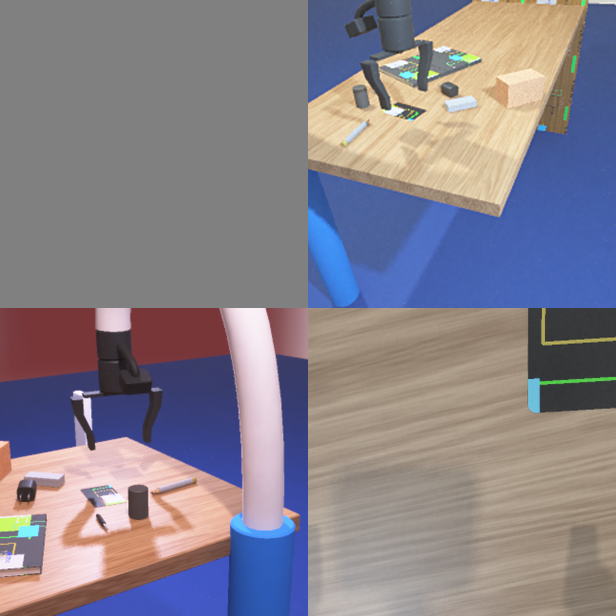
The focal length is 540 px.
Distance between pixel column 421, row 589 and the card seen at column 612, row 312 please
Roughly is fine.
They're about 125 mm apart.
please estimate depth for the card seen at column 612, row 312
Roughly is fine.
Close to 174 mm.
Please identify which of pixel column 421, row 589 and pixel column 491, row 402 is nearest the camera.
Pixel column 491, row 402 is closest.
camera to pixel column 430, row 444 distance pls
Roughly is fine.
Maybe 191 mm.
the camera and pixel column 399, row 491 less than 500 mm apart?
yes
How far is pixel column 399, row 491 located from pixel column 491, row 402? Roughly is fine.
Roughly 47 mm in a straight line.
